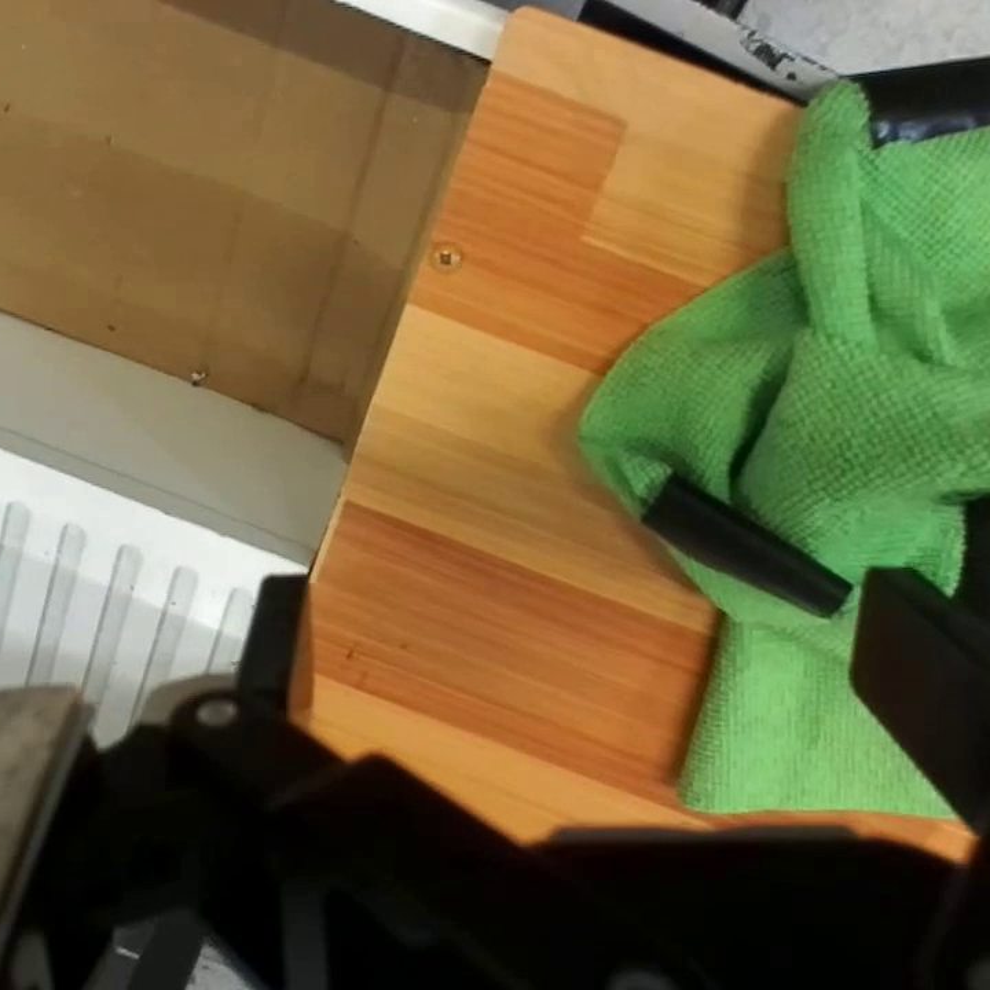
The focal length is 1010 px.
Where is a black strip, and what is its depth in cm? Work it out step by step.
Location: (946, 98)
Edge pixels: (945, 62), (956, 132)
Span in pixels = √((956 - 945)² + (132 - 62)²) = 71 px
Physical span ≈ 1.7 cm
Depth = focal length · physical span / span in pixels = 1010 · 1.7 / 71 = 24.2 cm
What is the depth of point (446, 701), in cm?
32.0
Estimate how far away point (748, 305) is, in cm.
25.5
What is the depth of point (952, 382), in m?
0.217
